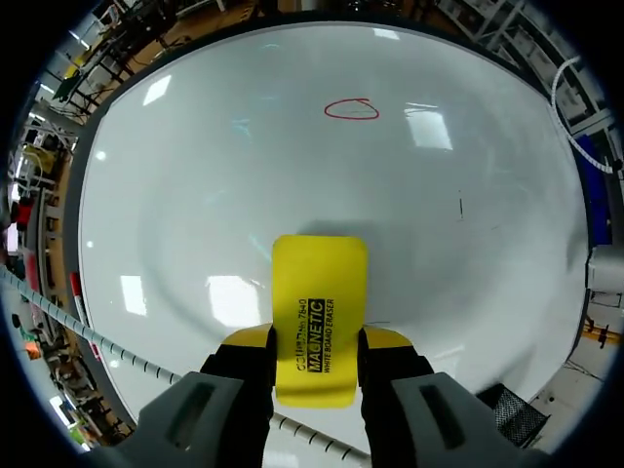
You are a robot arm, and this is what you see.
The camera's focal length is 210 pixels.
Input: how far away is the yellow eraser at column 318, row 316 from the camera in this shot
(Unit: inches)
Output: 3.7 in
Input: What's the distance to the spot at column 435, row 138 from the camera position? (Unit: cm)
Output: 12.9 cm
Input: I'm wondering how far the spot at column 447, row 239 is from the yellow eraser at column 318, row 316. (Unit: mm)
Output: 104 mm
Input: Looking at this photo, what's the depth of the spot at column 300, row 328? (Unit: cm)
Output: 9.2 cm
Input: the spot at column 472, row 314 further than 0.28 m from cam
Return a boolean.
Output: false
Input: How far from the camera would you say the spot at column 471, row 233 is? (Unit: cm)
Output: 12.5 cm
